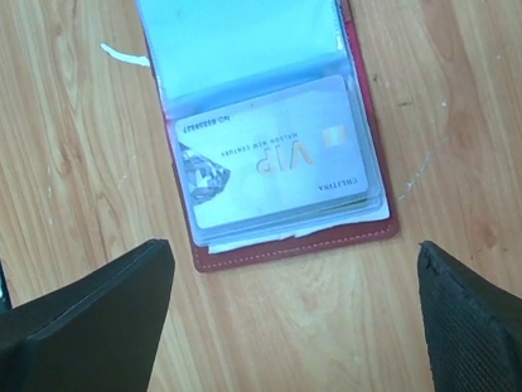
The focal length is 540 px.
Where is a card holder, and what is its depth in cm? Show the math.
Position in the image: (242, 1)
Edges: (163, 113), (363, 68)
Size in the image = √((363 - 163)² + (113 - 68)²) = 205 px
Real size ≈ 9.9 cm
Depth = focal length × real size / size in the image = 540 × 9.9 / 205 = 26.1 cm
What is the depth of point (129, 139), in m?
0.283
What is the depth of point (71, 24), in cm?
28.9
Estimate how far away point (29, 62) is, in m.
0.296
